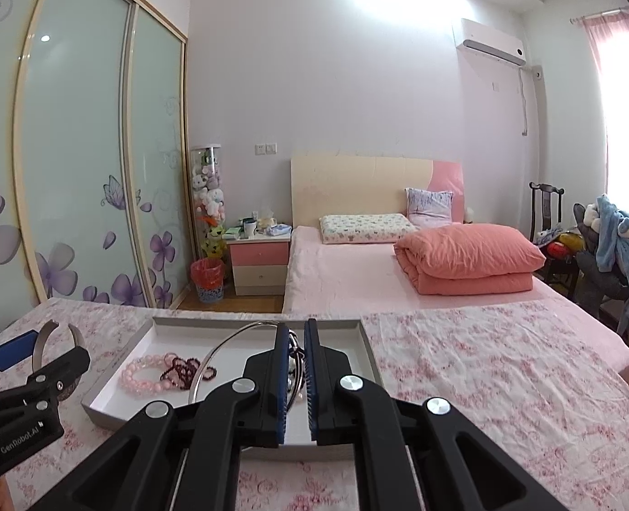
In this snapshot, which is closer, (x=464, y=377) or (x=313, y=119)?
(x=464, y=377)

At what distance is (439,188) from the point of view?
217.0cm

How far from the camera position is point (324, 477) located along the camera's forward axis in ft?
0.629

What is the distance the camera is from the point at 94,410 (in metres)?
0.191

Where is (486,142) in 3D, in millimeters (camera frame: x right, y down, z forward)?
(1642, -1062, 2148)

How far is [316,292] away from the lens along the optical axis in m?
1.240

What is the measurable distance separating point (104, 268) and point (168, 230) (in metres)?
0.746

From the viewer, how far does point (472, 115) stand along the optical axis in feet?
6.795

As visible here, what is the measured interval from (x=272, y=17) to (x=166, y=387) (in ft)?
8.793

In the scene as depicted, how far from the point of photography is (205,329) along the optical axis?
39.2 centimetres

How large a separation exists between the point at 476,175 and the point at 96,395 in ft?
9.311

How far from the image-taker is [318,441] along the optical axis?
0.215 ft

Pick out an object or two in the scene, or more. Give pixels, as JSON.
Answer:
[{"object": "thin silver hoop bangle", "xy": [224, 350]}]

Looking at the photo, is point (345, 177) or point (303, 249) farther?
point (345, 177)

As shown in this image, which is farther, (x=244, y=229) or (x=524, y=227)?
(x=524, y=227)

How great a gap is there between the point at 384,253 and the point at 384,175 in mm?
820

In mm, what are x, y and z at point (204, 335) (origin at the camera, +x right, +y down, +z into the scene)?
(-164, 120, 387)

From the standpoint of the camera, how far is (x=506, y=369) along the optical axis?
29.8 centimetres
